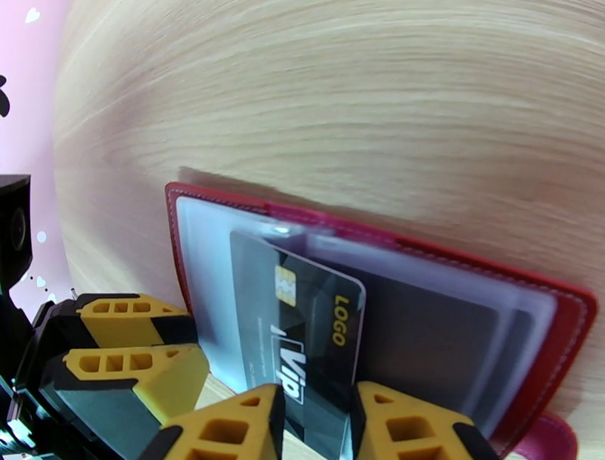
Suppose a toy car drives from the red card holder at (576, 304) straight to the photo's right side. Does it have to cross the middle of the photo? no
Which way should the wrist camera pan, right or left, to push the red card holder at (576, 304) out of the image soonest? left
